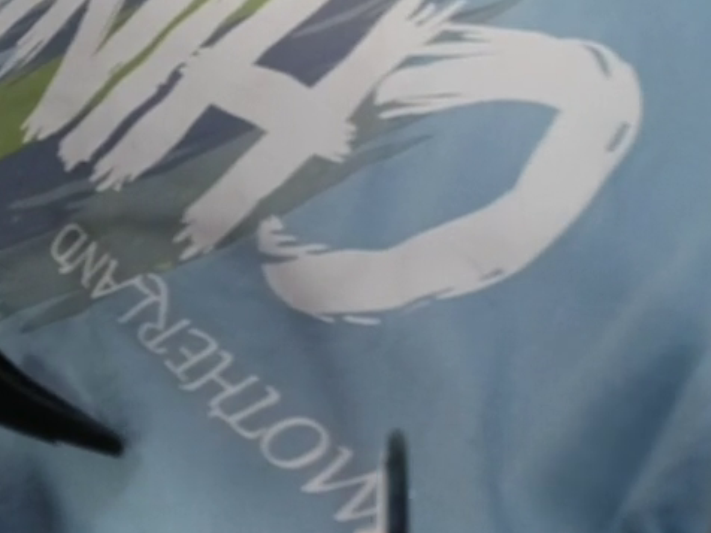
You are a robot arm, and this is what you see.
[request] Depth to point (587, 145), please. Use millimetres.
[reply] Around 174 millimetres.
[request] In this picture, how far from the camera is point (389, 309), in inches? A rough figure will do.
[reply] Maybe 7 inches.
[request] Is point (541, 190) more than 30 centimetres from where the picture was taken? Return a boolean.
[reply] false
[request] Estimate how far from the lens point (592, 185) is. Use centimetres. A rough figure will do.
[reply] It's roughly 17 centimetres from the lens.
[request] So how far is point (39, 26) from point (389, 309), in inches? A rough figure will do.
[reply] Approximately 9 inches.
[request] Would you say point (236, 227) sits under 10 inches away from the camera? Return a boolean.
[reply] true
